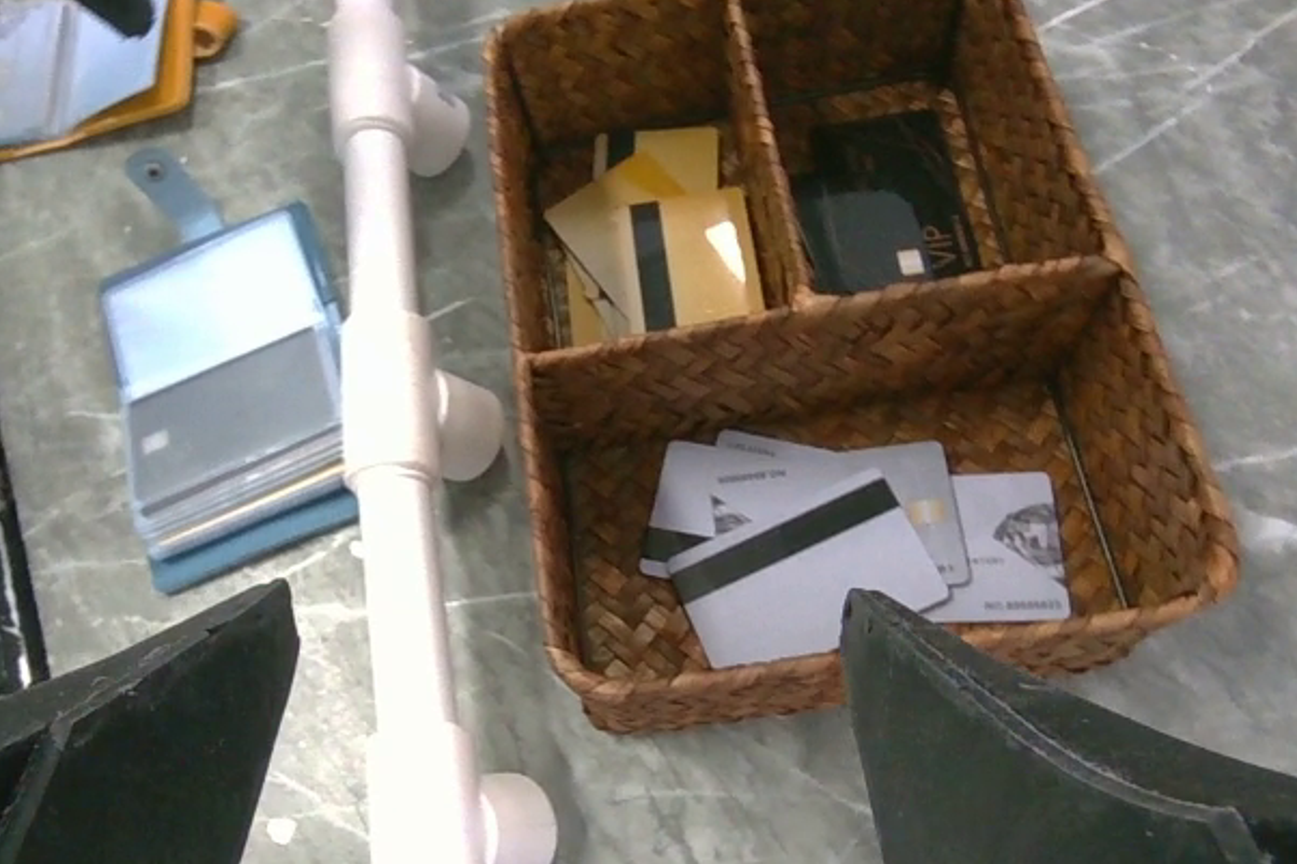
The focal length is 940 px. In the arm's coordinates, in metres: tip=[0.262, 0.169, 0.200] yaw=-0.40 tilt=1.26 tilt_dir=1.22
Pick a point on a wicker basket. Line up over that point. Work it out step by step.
Wicker basket: at (1002, 358)
Where the gripper would land: (667, 750)
Offset right in the picture ≈ 0.125 m
Offset up in the picture ≈ 0.130 m
Picture right, in the arm's axes = (cos(yaw), sin(yaw)) = (cos(-0.40), sin(-0.40)) = (0.921, -0.389)
Picture up, in the arm's axes = (-sin(yaw), cos(yaw)) = (0.389, 0.921)
Move = offset right * picture right + offset up * picture up = 0.125 * (0.921, -0.389) + 0.130 * (0.389, 0.921) = (0.166, 0.071) m
Goal = tip + move = (0.262, 0.169) + (0.166, 0.071) = (0.428, 0.240) m
Length of the move = sqrt(0.166^2 + 0.071^2) = 0.181 m
Lined up before the move (within 0.02 m)? 0.181 >= 0.02, so no
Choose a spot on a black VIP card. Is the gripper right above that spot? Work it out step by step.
Black VIP card: at (888, 233)
Where the gripper would land: (667, 750)
Offset right in the picture ≈ 0.096 m
Offset up in the picture ≈ 0.200 m
Picture right, in the arm's axes = (cos(yaw), sin(yaw)) = (cos(-0.40), sin(-0.40)) = (0.921, -0.389)
Picture up, in the arm's axes = (-sin(yaw), cos(yaw)) = (0.389, 0.921)
Move = offset right * picture right + offset up * picture up = 0.096 * (0.921, -0.389) + 0.200 * (0.389, 0.921) = (0.166, 0.147) m
Goal = tip + move = (0.262, 0.169) + (0.166, 0.147) = (0.428, 0.316) m
Length of the move = sqrt(0.166^2 + 0.147^2) = 0.222 m
Lined up (within 0.02 m)? 0.222 >= 0.02, so no
